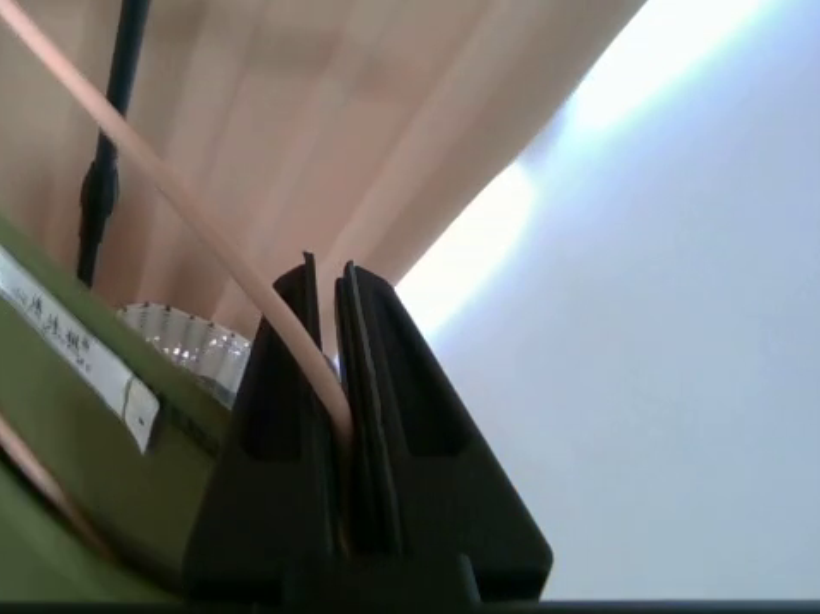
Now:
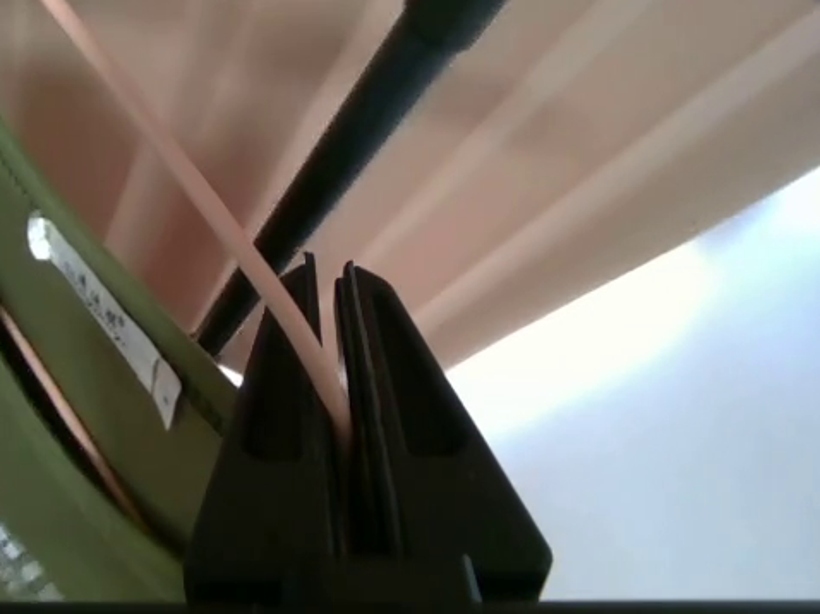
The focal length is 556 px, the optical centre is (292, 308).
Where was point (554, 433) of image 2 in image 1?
[452, 344]
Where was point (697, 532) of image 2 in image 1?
[562, 392]
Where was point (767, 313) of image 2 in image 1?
[581, 199]
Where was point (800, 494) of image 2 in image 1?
[623, 336]
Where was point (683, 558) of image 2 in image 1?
[556, 417]
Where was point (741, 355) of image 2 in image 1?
[570, 238]
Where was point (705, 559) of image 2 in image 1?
[571, 413]
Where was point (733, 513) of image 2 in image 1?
[584, 367]
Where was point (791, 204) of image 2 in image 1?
[581, 112]
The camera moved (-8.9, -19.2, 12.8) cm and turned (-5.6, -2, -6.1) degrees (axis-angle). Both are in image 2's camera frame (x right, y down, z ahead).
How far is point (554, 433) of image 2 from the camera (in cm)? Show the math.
In image 1: (452, 344)
Lens distortion: small
Without the rotation = (452, 344) rotated by (5.6, 2, 6.1) degrees = (471, 308)
Shift in y = 308 - 433 = -125 px
Pixels from centre = 308 - 308 = 0 px
Depth = (focal length · move down - pixels from centre · move ahead) / shift = (556 · (-19.2) - 0 · 12.8) / (-125) = (-10675.2 - 0) / (-125) = -10675.2 / (-125) = 85.4 cm
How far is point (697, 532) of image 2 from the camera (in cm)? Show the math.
In image 1: (562, 392)
Lens distortion: small
Without the rotation = (562, 392) rotated by (5.6, 2, 6.1) degrees = (575, 367)
Shift in y = 367 - 532 = -165 px
Pixels from centre = 367 - 308 = 59 px
Depth = (focal length · move down - pixels from centre · move ahead) / shift = (556 · (-19.2) - 59 · 12.8) / (-165) = (-10675.2 - 755.2) / (-165) = -11430.4 / (-165) = 69.3 cm
